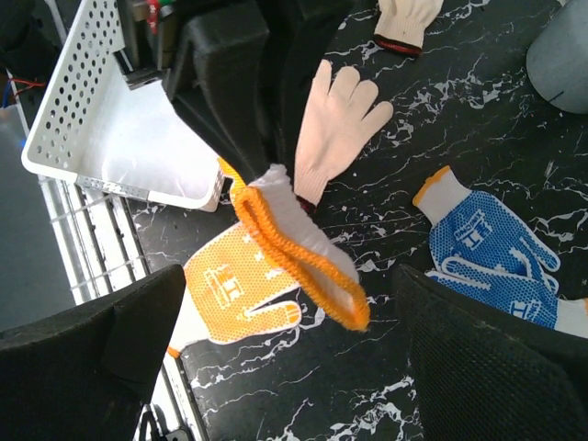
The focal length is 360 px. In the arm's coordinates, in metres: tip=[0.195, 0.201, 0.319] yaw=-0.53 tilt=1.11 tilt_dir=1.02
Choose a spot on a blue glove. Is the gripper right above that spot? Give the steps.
Blue glove: pixel (476, 229)
Where the gripper would land: (288, 271)
Offset right in the image ≈ 0.251 m
Offset up in the image ≈ 0.089 m
Image right, in the arm's axes = (cos(yaw), sin(yaw)) = (cos(-0.53), sin(-0.53)) = (0.863, -0.506)
Image up, in the arm's axes = (-sin(yaw), cos(yaw)) = (0.506, 0.863)
Move = offset right · image right + offset up · image up = 0.251 · (0.863, -0.506) + 0.089 · (0.506, 0.863) = (0.262, -0.050) m
Goal = tip + move = (0.195, 0.201) + (0.262, -0.050) = (0.457, 0.151) m
Distance to move = √(0.262² + (-0.050)²) = 0.267 m
Lined up (within 0.02 m)? 0.267 ≥ 0.02, so no
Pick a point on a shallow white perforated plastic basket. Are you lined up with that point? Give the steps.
Shallow white perforated plastic basket: pixel (107, 137)
Where the gripper would land: (288, 271)
Offset right in the image ≈ -0.234 m
Offset up in the image ≈ 0.208 m
Image right, in the arm's axes = (cos(yaw), sin(yaw)) = (cos(-0.53), sin(-0.53)) = (0.863, -0.506)
Image up, in the arm's axes = (-sin(yaw), cos(yaw)) = (0.506, 0.863)
Move = offset right · image right + offset up · image up = -0.234 · (0.863, -0.506) + 0.208 · (0.506, 0.863) = (-0.097, 0.298) m
Goal = tip + move = (0.195, 0.201) + (-0.097, 0.298) = (0.098, 0.499) m
Distance to move = √((-0.097)² + 0.298²) = 0.313 m
Lined up (within 0.02 m)? 0.313 ≥ 0.02, so no
